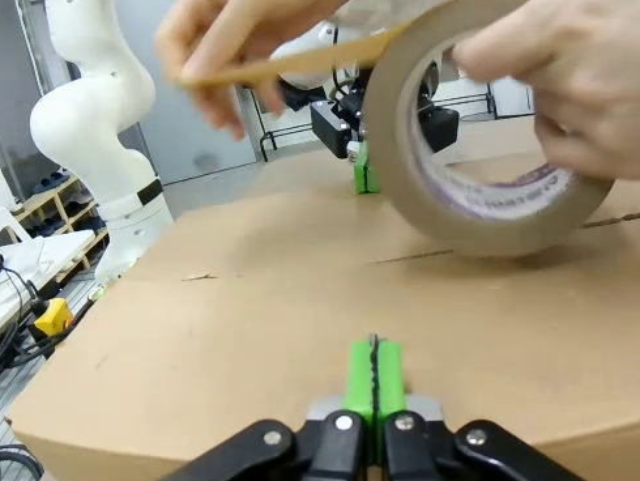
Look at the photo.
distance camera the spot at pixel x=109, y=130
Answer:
63.1cm
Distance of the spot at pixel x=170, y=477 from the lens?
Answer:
8.9cm
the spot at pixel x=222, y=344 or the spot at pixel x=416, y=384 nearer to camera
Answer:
the spot at pixel x=416, y=384
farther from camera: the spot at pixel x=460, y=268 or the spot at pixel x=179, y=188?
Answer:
the spot at pixel x=179, y=188
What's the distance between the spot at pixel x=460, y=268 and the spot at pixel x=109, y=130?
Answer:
58.8cm
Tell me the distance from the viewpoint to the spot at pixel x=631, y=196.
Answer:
23.8cm
